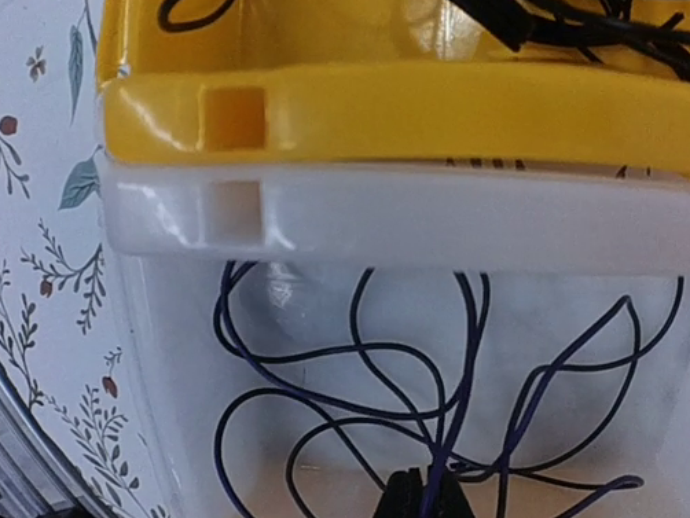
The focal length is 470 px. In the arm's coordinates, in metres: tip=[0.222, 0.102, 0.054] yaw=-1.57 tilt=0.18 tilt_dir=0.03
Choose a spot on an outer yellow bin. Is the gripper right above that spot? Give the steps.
Outer yellow bin: at (375, 41)
Where the gripper would land: (420, 382)
Error right in the image ~ -0.010 m
Error up in the image ~ 0.098 m
Image right, in the arm's axes = (cos(yaw), sin(yaw)) = (cos(-1.57), sin(-1.57)) = (0.001, -1.000)
Image up, in the arm's axes = (-sin(yaw), cos(yaw)) = (1.000, 0.001)
Move = error right * image right + error up * image up = -0.010 * (0.001, -1.000) + 0.098 * (1.000, 0.001) = (0.098, 0.010) m
New position = tip + move = (0.222, 0.102) + (0.098, 0.010) = (0.320, 0.112) m
Length of the move = sqrt(0.098**2 + 0.010**2) = 0.099 m
Lined up (within 0.02 m)? 0.099 >= 0.02, so no
